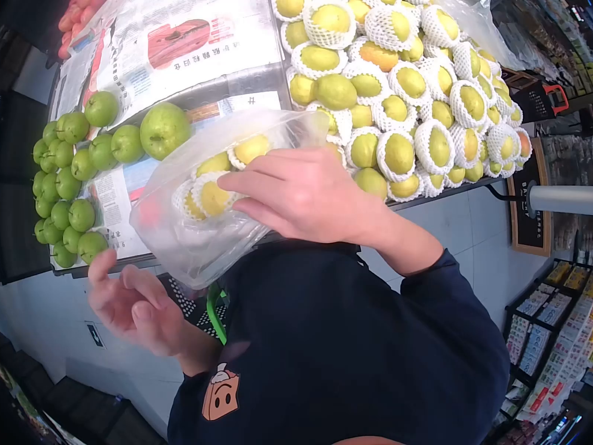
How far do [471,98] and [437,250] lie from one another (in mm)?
290

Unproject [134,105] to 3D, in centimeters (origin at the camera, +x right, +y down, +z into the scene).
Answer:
(-33.3, -23.0, 33.2)

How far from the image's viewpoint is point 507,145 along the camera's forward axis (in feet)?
1.120

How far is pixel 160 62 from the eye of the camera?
0.305 metres

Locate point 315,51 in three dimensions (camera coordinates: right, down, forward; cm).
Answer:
(2.9, -27.3, 29.2)

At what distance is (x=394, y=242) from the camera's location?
0.244m

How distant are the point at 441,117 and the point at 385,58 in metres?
0.156

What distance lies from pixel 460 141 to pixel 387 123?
160mm

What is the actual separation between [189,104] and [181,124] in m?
0.085

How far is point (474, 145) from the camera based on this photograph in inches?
13.52

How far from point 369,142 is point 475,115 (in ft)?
0.734

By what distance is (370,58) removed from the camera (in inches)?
12.25

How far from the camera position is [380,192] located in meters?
0.387

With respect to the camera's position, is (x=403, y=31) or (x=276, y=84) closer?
(x=403, y=31)

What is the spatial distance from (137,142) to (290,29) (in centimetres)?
35.1

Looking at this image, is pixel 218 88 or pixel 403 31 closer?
pixel 403 31

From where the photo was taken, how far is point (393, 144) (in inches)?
13.73

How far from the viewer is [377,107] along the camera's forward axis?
0.352m

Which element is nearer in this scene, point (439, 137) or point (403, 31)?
point (403, 31)

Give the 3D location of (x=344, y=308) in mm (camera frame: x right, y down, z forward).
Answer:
(59, 108, 271)

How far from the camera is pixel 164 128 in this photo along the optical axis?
0.303 m
